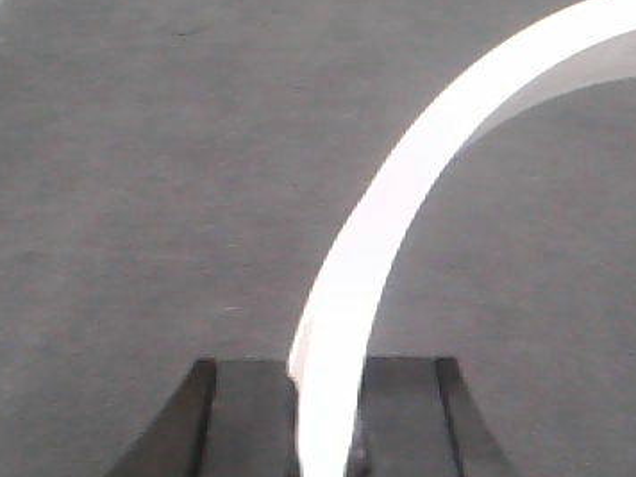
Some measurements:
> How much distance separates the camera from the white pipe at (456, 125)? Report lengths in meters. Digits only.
0.121
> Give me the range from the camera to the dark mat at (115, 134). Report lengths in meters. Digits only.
0.578
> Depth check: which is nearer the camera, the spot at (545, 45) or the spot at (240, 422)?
spot at (240, 422)
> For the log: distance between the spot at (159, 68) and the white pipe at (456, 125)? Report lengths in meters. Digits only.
0.540
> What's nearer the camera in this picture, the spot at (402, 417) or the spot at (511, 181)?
spot at (402, 417)
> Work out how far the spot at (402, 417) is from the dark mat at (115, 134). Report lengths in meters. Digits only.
0.514
